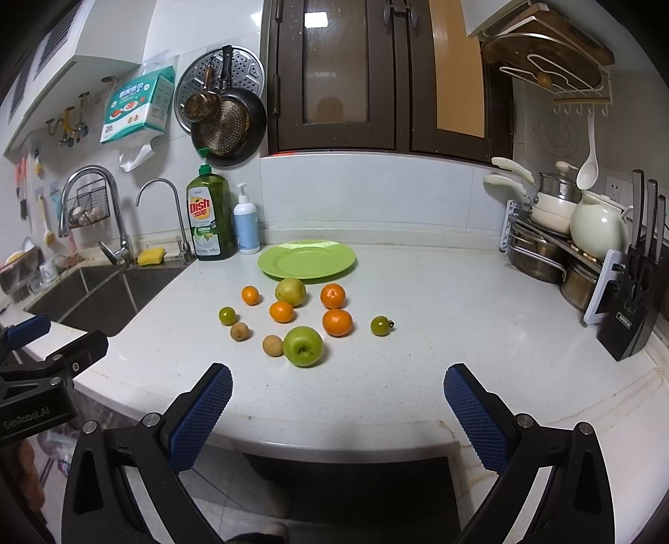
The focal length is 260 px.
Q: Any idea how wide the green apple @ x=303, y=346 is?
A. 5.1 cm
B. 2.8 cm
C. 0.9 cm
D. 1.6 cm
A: A
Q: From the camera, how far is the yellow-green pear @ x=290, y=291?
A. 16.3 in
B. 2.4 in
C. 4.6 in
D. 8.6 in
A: A
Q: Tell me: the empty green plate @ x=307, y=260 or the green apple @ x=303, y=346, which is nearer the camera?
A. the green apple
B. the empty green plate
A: A
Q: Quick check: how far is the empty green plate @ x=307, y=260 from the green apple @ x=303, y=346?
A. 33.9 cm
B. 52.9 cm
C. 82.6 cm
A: A
